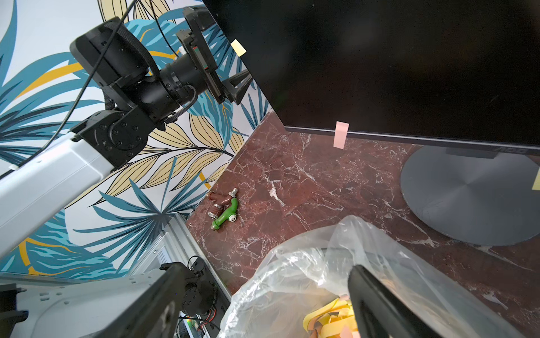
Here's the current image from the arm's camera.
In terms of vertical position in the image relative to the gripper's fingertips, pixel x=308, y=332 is further down.
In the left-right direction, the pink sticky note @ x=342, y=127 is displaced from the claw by 0.126 m to the right.
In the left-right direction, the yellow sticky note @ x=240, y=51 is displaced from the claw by 0.037 m to the left.
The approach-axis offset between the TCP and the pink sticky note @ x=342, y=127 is 0.249 m.
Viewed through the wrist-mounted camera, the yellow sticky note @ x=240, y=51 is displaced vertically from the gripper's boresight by 0.104 m up.
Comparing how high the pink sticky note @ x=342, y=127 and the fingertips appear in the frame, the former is higher.
